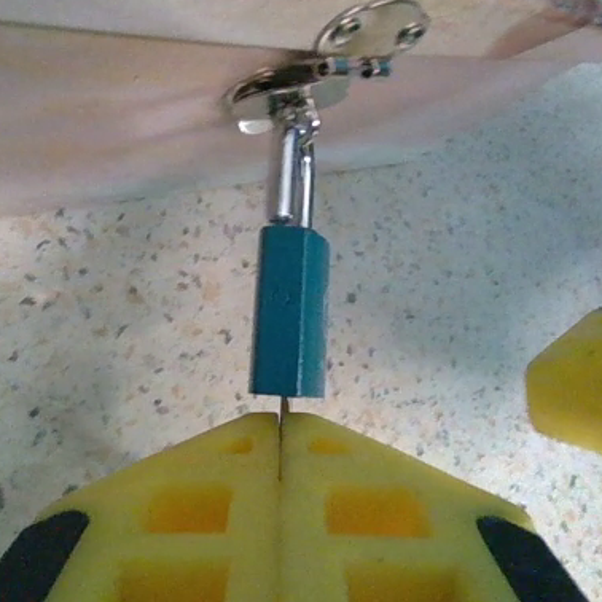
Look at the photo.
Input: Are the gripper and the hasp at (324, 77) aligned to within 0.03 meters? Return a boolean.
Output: False
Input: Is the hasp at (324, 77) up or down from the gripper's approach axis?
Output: up
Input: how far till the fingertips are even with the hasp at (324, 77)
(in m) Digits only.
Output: 0.029
